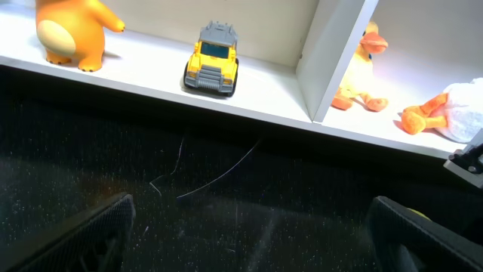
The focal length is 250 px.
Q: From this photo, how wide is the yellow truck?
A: 2.1 inches
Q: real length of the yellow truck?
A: 3.1 inches
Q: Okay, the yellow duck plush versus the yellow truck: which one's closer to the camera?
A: The yellow truck
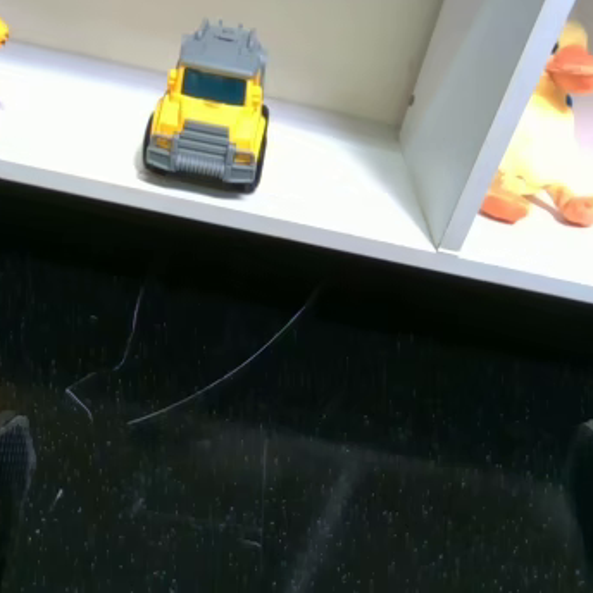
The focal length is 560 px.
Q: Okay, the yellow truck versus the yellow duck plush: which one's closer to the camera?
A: The yellow truck
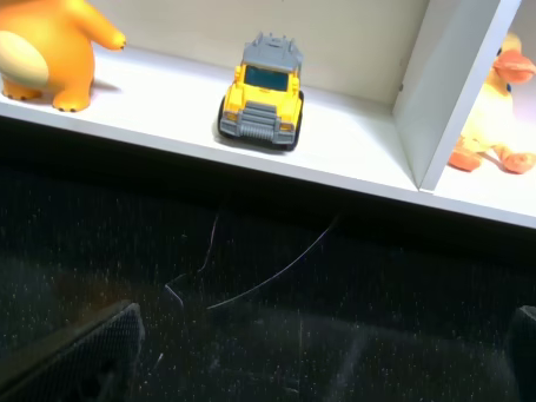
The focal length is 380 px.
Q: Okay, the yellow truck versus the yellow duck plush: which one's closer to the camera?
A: The yellow truck
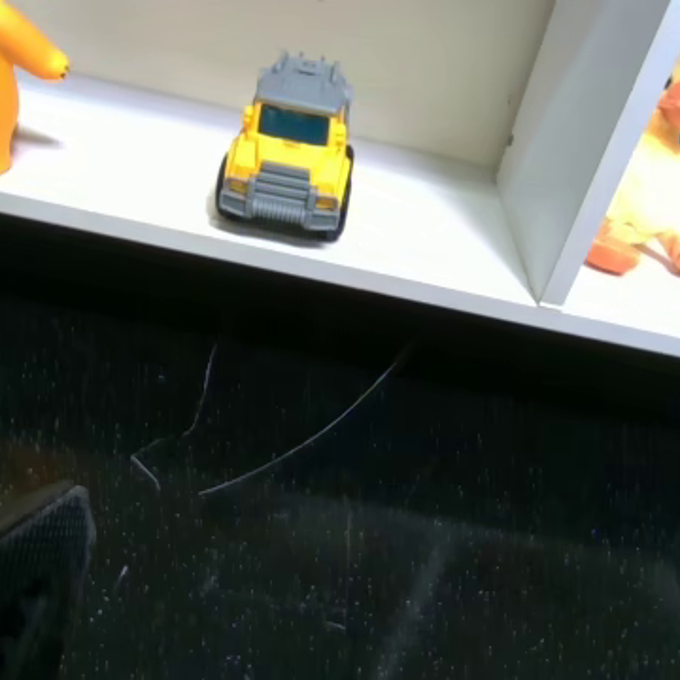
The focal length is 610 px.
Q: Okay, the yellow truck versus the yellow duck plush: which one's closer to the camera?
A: The yellow truck
